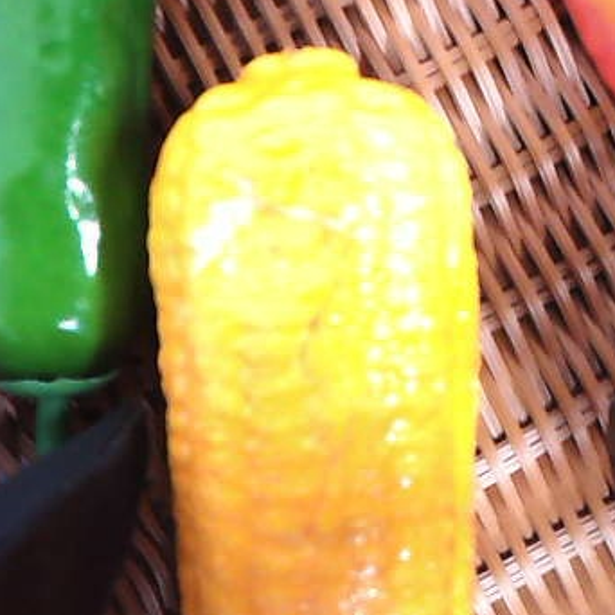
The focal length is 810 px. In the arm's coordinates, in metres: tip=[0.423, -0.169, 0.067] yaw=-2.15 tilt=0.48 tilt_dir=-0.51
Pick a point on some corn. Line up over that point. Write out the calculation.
Corn: pixel (313, 243)
Going straight down, the gripper lands at: (387, 422)
Error right in the image ≈ -0.009 m
Error up in the image ≈ 0.024 m
Image right, in the arm's axes = (cos(yaw), sin(yaw)) = (cos(-2.15), sin(-2.15)) = (-0.547, -0.837)
Image up, in the arm's axes = (-sin(yaw), cos(yaw)) = (0.837, -0.547)
Move = error right * image right + error up * image up = -0.009 * (-0.547, -0.837) + 0.024 * (0.837, -0.547) = (0.025, -0.006) m
Goal = tip + move = (0.423, -0.169) + (0.025, -0.006) = (0.448, -0.175) m
Length of the move = sqrt(0.025^2 + (-0.006)^2) = 0.026 m
Already lined up (within 0.02 m)? 0.026 >= 0.02, so no
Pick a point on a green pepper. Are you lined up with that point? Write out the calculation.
Green pepper: pixel (45, 252)
Going straight down, the gripper lands at: (387, 422)
Error right in the image ≈ -0.051 m
Error up in the image ≈ 0.025 m
Image right, in the arm's axes = (cos(yaw), sin(yaw)) = (cos(-2.15), sin(-2.15)) = (-0.547, -0.837)
Image up, in the arm's axes = (-sin(yaw), cos(yaw)) = (0.837, -0.547)
Move = error right * image right + error up * image up = -0.051 * (-0.547, -0.837) + 0.025 * (0.837, -0.547) = (0.049, 0.029) m
Goal = tip + move = (0.423, -0.169) + (0.049, 0.029) = (0.472, -0.140) m
Length of the move = sqrt(0.049^2 + 0.029^2) = 0.057 m
Lined up (within 0.02 m)? 0.057 >= 0.02, so no
